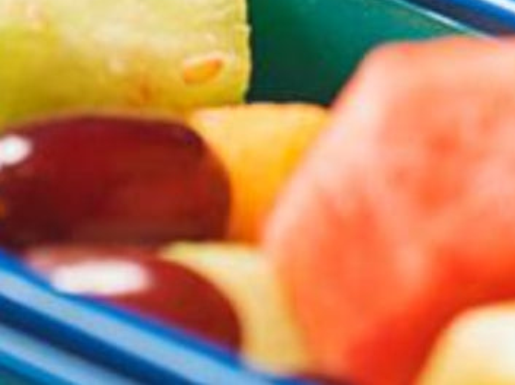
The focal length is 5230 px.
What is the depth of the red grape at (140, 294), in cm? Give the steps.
Edge pixels: (25, 256), (242, 333)
True size ≈ 2.2 cm
Size in the image = √((242 - 25)² + (333 - 256)²) = 230 px
Distance = focal length × true size / size in the image = 5230 × 2.2 / 230 = 50.0 cm
